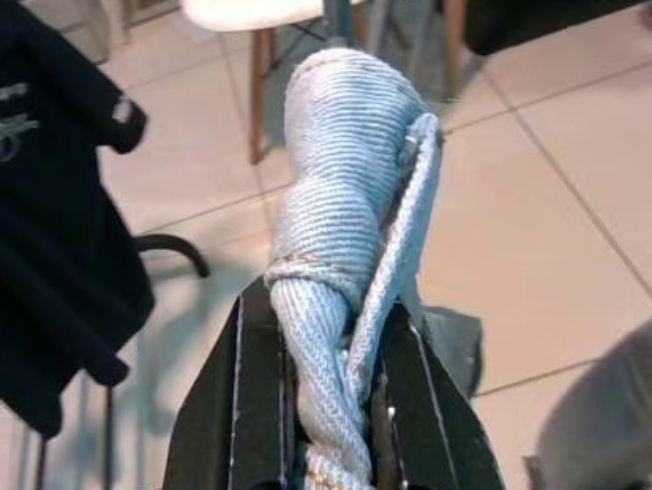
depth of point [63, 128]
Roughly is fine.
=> It's 80 cm away.
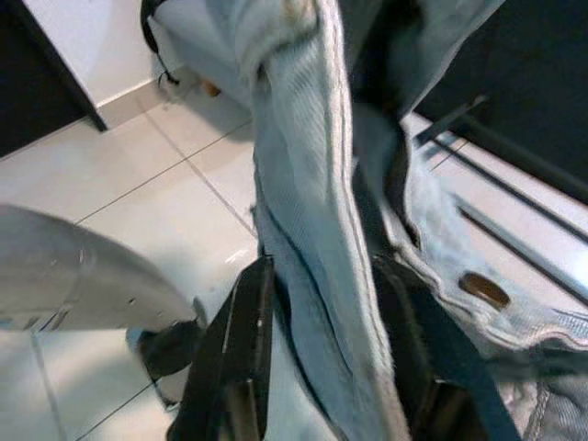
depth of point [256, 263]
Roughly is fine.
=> It's 11 cm away.
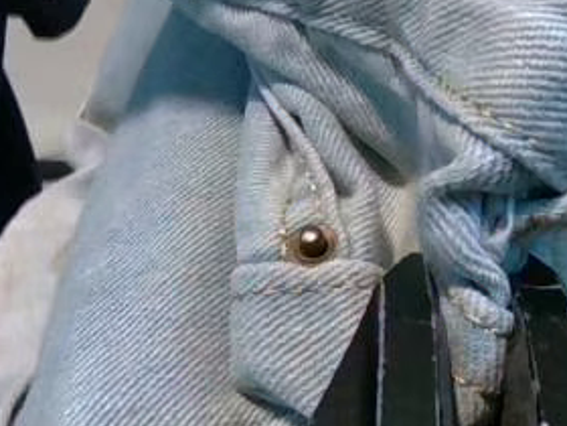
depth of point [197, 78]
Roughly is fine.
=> It's 17 cm away.
